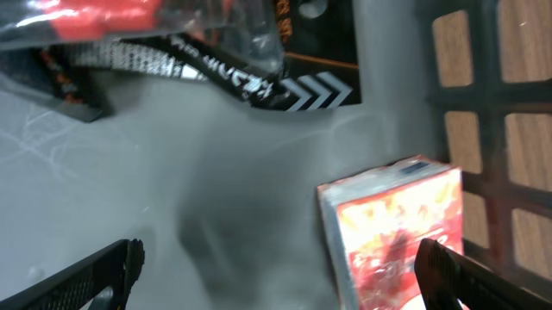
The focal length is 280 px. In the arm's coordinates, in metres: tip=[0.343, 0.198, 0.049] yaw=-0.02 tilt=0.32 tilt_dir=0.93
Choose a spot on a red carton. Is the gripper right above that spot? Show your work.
Red carton: at (392, 206)
Going straight down, the gripper lands at: (260, 214)
Gap right in the picture: about 0.047 m
Gap up in the picture: about 0.012 m
Picture right, in the arm's axes = (cos(yaw), sin(yaw)) = (cos(-0.02), sin(-0.02)) = (1.000, -0.020)
Picture up, in the arm's axes = (-sin(yaw), cos(yaw)) = (0.020, 1.000)
Move = gap right * picture right + gap up * picture up = 0.047 * (1.000, -0.020) + 0.012 * (0.020, 1.000) = (0.047, 0.011) m
Target = tip + move = (0.343, 0.198) + (0.047, 0.011) = (0.390, 0.209) m
Distance to move = sqrt(0.047^2 + 0.011^2) = 0.048 m
Lined up (within 0.02 m)? 0.048 >= 0.02, so no
